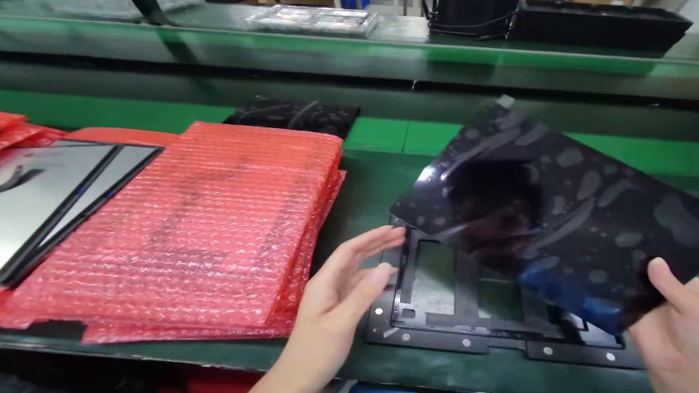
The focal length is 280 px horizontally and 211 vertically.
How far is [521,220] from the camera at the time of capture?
0.210 metres

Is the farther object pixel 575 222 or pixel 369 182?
pixel 369 182

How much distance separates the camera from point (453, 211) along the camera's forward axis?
231 millimetres

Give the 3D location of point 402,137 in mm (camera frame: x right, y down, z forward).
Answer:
(99, -146, 511)

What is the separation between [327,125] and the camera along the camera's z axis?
21.28 inches

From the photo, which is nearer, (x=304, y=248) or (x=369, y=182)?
(x=304, y=248)

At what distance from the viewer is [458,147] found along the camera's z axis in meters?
0.222

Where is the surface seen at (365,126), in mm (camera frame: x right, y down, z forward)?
(32, -176, 539)

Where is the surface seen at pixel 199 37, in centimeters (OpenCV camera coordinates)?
(-46.7, -68.0, 102.4)

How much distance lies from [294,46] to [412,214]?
93.1 centimetres

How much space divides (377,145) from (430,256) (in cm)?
27.2

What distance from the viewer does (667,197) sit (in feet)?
0.550

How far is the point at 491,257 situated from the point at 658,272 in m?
0.123

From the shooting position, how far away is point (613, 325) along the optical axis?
18.9 centimetres

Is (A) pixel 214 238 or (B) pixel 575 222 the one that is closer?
(B) pixel 575 222

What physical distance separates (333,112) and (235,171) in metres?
0.307

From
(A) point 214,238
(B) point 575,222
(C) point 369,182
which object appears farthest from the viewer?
(C) point 369,182

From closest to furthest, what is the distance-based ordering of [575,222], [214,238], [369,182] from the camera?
[575,222], [214,238], [369,182]

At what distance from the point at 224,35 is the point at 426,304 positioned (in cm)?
116.7

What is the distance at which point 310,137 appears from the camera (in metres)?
0.379

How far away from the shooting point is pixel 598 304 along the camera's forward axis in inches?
7.64

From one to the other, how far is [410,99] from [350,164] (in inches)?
11.97

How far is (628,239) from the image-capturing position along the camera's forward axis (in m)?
0.181
